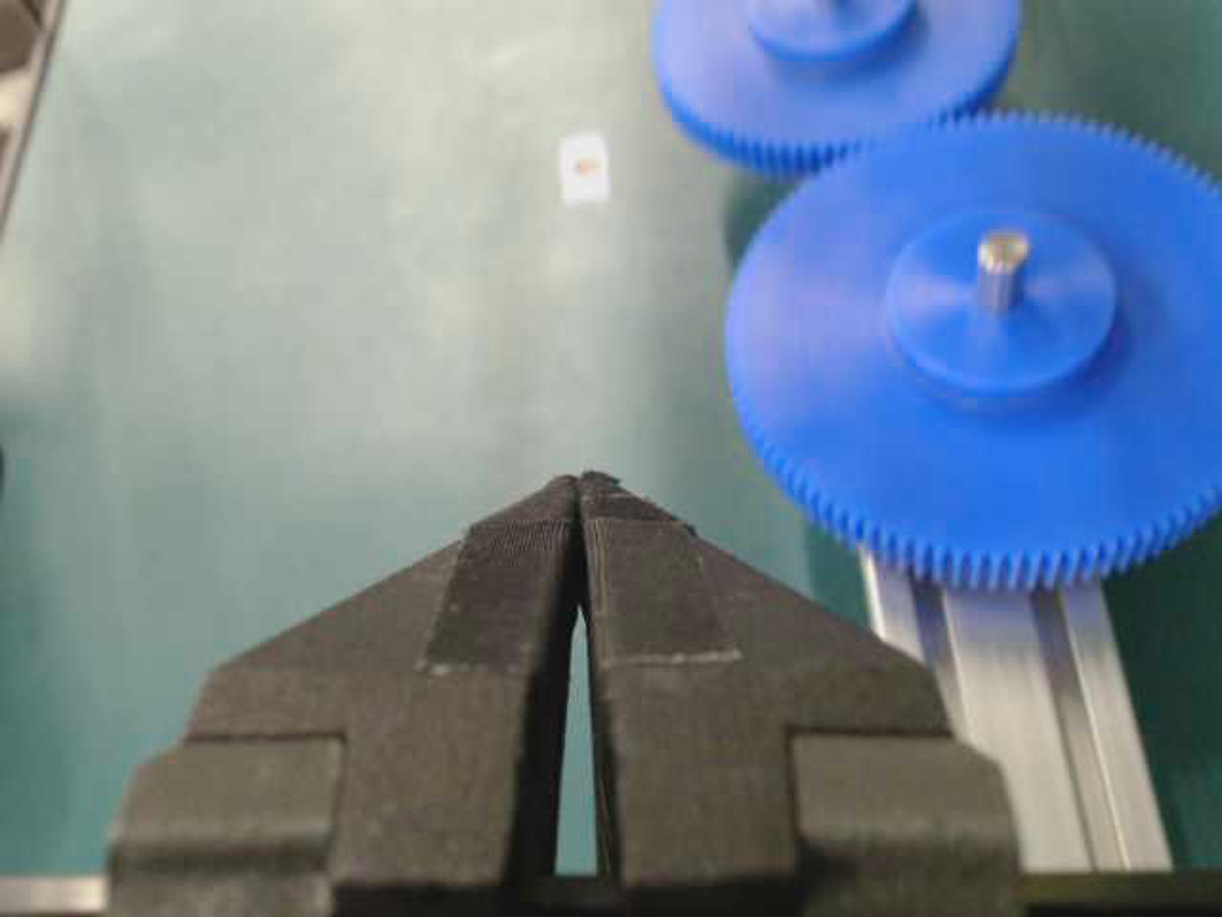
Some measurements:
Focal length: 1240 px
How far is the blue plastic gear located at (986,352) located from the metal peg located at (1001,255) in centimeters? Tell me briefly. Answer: It comes to 2.6 centimeters.
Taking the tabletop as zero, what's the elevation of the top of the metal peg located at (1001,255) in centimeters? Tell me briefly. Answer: It reaches 8.4 centimeters.
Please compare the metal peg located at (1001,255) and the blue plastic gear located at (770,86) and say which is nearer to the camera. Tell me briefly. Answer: The metal peg.
